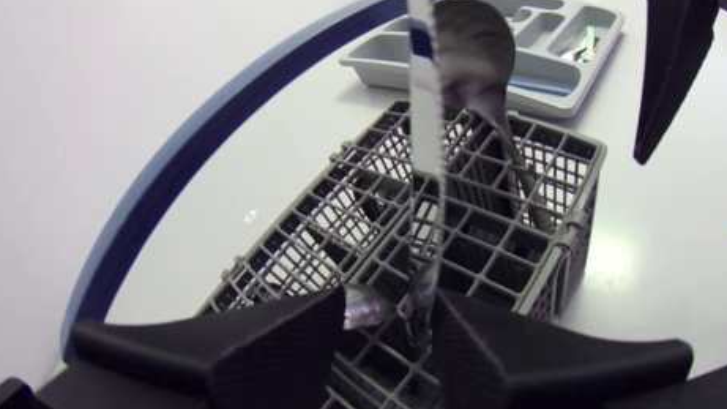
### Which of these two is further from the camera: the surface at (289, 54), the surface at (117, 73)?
The surface at (117, 73)

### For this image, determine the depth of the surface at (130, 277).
48.9 cm

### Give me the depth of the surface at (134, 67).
50.5 cm

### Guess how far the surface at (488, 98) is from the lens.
14.0 cm

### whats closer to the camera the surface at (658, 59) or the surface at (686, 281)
The surface at (658, 59)

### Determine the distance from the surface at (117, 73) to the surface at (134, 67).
3.5 cm

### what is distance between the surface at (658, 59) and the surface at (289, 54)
11.9 cm

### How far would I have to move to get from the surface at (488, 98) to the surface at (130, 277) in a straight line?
58.4 cm

